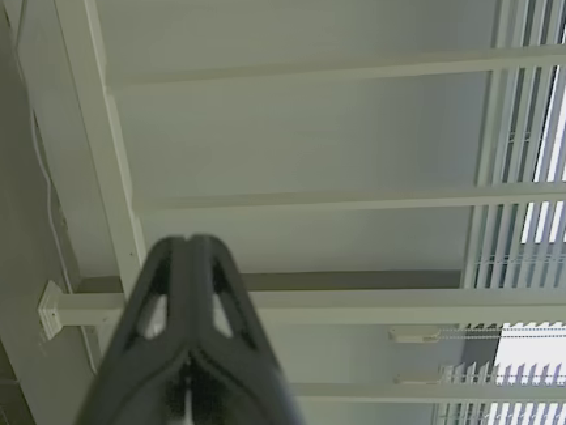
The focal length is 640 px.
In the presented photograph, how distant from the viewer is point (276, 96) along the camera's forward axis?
104.4cm

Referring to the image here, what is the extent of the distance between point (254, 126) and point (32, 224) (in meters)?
0.397

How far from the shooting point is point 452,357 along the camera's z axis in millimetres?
1166

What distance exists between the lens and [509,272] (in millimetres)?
1062

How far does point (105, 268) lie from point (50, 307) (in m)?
0.194

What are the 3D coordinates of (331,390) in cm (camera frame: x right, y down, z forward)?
(7.8, 30.2, 110.8)

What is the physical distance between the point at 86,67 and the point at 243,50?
0.324 metres

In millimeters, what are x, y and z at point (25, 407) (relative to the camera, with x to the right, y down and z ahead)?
(-385, 294, 902)

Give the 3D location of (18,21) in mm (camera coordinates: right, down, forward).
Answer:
(-394, -289, 906)

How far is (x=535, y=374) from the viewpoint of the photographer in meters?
1.175

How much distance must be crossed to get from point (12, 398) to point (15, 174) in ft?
1.098

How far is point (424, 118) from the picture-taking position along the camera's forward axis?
107.2 centimetres

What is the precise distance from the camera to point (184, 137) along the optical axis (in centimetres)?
108.3

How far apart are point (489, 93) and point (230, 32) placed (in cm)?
37.8

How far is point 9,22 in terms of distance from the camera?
2.948 ft

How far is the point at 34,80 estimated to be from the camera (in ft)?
3.170

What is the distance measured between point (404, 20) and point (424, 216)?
0.331m

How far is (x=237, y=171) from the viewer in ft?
3.686
